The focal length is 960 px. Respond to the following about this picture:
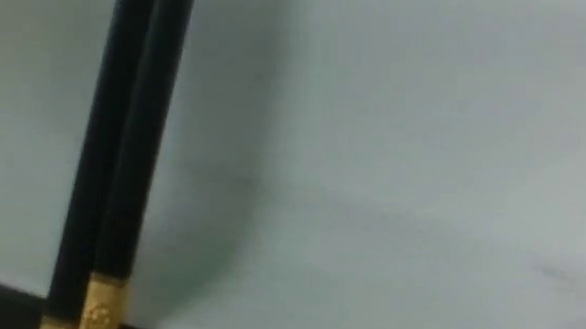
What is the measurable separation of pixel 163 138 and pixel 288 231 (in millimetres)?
30

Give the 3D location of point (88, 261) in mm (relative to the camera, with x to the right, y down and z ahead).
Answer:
(-38, 18, 176)

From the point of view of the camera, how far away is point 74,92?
186mm

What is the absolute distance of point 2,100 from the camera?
186 mm

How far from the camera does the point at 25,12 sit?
7.16 inches

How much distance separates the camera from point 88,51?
0.601 feet

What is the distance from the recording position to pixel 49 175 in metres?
0.188

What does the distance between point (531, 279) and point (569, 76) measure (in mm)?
39

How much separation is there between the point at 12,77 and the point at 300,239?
6.5cm

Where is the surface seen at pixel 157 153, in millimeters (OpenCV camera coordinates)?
(-25, -2, 175)

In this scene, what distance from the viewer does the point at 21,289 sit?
0.182 metres

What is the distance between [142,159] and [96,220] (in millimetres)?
15

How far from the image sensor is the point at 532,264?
0.187 meters

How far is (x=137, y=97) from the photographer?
0.170m

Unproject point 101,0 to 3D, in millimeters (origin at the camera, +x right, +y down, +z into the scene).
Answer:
(-36, -31, 180)

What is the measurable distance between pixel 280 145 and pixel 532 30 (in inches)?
1.95

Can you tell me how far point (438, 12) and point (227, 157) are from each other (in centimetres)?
4.8

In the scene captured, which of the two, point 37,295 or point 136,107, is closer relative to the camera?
point 136,107

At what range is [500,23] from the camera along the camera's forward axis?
176 millimetres
